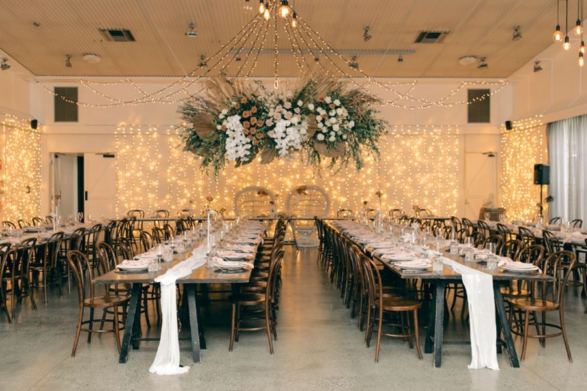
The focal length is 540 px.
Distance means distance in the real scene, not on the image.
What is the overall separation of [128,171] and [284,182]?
14.4ft

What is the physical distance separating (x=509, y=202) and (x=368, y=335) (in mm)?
11274

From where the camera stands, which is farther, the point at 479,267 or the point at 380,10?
the point at 380,10

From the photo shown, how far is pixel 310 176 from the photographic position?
49.4 ft

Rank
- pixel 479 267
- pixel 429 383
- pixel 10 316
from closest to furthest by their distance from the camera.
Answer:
pixel 429 383, pixel 479 267, pixel 10 316

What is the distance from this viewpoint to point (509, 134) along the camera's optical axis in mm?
14891

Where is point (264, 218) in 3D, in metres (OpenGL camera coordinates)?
(-0.69, -0.55, -12.87)

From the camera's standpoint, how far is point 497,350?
4711 millimetres

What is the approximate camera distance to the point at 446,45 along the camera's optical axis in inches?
463

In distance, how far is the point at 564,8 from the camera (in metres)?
9.53

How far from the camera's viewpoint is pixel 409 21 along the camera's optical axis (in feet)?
33.7

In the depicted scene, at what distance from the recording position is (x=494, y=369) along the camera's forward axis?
4305 mm

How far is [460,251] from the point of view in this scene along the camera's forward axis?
18.8ft

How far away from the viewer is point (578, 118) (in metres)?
11.6

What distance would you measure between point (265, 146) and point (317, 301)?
116 inches

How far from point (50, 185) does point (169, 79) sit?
14.8ft

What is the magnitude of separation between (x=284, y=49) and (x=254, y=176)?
13.9 feet

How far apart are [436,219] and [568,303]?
6.31m

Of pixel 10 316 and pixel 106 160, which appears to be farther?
pixel 106 160

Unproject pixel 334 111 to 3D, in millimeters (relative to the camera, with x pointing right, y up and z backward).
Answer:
(341, 707, -4500)

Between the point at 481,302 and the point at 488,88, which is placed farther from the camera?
the point at 488,88

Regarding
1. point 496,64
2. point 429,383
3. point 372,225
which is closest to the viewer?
point 429,383

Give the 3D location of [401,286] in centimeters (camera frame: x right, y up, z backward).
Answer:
(140, -118, -695)
